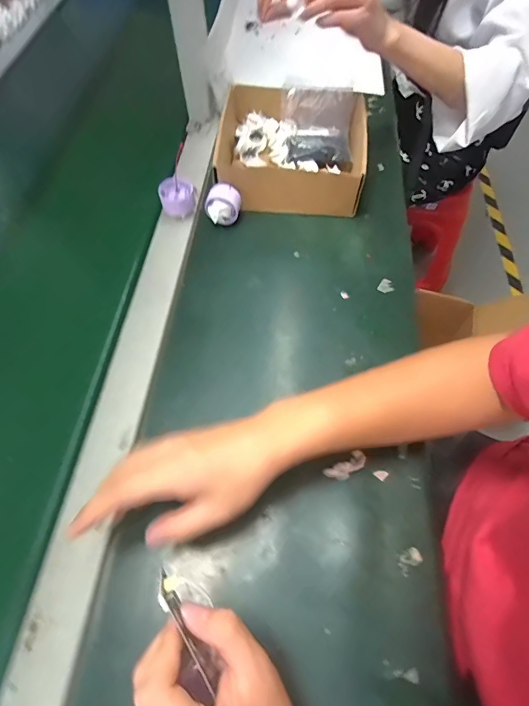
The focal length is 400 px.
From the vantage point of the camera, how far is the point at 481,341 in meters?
0.362

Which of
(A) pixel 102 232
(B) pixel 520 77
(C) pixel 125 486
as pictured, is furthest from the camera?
(A) pixel 102 232

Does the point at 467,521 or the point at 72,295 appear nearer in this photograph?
the point at 467,521

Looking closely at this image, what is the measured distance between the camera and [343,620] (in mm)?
337

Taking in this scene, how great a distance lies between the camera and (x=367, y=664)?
0.322 meters

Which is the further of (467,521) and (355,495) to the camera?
(467,521)

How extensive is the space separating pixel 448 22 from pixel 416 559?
2.686 feet

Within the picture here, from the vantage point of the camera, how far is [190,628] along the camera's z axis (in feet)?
0.801

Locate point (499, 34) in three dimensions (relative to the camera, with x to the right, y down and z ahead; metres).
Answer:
(0.337, -0.457, 0.575)

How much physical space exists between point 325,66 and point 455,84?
33.9cm

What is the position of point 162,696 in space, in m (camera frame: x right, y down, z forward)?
(-0.054, 0.182, 0.212)

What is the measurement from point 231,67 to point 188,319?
56.3 centimetres

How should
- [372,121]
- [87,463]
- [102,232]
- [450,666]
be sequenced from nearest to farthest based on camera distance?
[450,666]
[87,463]
[372,121]
[102,232]

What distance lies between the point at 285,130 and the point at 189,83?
0.534ft

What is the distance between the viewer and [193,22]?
55.6cm

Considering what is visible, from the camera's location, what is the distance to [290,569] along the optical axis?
353 millimetres

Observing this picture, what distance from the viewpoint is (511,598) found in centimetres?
34.1

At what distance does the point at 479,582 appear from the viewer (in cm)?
38.7

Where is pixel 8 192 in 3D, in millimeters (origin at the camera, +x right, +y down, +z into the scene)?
(-504, -316, 790)

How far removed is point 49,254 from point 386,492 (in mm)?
823

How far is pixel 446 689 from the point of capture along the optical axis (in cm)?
31.5

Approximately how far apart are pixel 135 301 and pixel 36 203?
48.7cm
